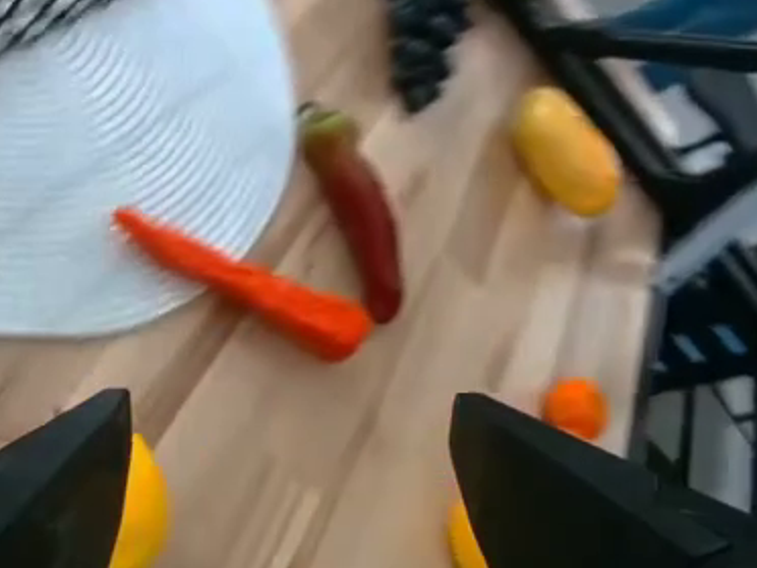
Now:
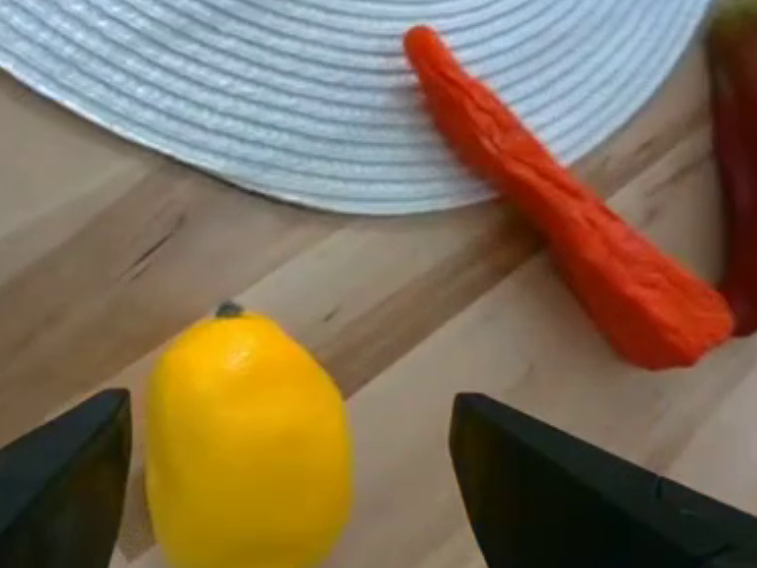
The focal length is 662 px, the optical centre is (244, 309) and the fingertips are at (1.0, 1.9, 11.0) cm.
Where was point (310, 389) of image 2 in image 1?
[135, 447]
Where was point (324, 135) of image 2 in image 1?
[84, 289]
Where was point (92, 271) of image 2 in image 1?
out of view
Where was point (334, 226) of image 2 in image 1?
[109, 343]
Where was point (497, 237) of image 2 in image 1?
[215, 314]
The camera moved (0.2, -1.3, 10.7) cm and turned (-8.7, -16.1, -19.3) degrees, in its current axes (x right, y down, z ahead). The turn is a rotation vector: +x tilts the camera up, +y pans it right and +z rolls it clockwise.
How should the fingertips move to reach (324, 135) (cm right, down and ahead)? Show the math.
Same point in image 1: (84, 289)
Lens distortion: small
Corrected for the turn = (84, 289) rotated by (8.7, 16.1, 19.3) degrees = (301, 169)
Disparity in y = 169 - 135 = 34 px
Pixels from centre = 169 - 309 = -140 px
Depth = (focal length * move down - pixels from centre * move ahead) / disparity = (662 * (-1.3) - (-140) * 10.7) / 34 = (-860.6 - (-1498)) / 34 = 637.4 / 34 = 18.7 cm
Right of the camera = (x - centre x) * depth / focal length = (324 - 244) * 18.7 / 662 = 2.3 cm
Down from the camera = (y - centre y) * depth / focal length = (135 - 309) * 18.7 / 662 = -4.9 cm
Offset = (right, down, depth) - fingertips = (2.3, -4.9, 18.7) - (1.0, 1.9, 11.0) = (1.3, -6.8, 7.7) cm
Is that point where the fingertips would close? no
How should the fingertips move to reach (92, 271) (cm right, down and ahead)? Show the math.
Same point in image 1: out of view, so can't triangulate
Estimated depth ≈ 16.9 cm
Right of the camera = (x - centre x) * depth / focal length = (92 - 244) * 16.9 / 662 = -3.9 cm
Down from the camera = (y - centre y) * depth / focal length = (271 - 309) * 16.9 / 662 = -1.0 cm
Offset = (right, down, depth) - fingertips = (-3.9, -1.0, 16.9) - (1.0, 1.9, 11.0) = (-4.9, -2.9, 5.9) cm
Is that point where the fingertips would close? no
